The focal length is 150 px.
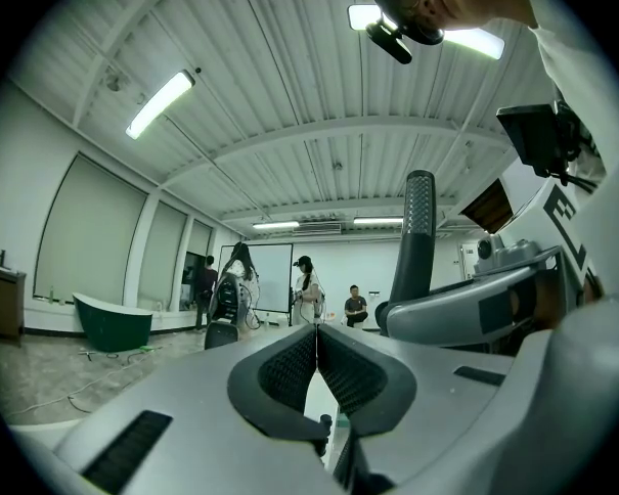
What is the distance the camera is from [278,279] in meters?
2.586

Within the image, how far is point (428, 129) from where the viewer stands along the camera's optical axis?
1675mm

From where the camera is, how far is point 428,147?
215.6cm

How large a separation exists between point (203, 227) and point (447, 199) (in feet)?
23.807

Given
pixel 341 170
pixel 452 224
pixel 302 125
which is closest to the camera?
pixel 302 125

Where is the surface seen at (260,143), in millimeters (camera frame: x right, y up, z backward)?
(-803, 1679, -2183)

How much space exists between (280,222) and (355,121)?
3.301 m

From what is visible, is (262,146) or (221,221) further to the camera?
(221,221)

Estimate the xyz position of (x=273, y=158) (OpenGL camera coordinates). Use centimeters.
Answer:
(-69.1, 170.7, -268.5)

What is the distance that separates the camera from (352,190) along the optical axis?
363.9 cm

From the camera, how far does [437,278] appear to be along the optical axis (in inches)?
174.99

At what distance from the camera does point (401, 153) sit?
7.957 feet

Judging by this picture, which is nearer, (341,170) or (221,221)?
(341,170)

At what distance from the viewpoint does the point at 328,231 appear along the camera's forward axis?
16.328 ft

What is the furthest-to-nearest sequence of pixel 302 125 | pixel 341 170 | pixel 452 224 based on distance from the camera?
pixel 452 224
pixel 341 170
pixel 302 125

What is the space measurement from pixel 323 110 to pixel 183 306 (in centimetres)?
540.2

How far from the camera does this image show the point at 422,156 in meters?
2.392

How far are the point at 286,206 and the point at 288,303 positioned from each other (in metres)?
2.751

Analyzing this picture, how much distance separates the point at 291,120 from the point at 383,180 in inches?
92.82

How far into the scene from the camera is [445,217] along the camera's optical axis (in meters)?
3.841

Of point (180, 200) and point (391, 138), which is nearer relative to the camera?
point (391, 138)

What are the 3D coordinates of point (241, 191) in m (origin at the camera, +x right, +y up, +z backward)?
(-1.597, 1.318, -3.395)

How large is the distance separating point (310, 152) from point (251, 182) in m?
1.570
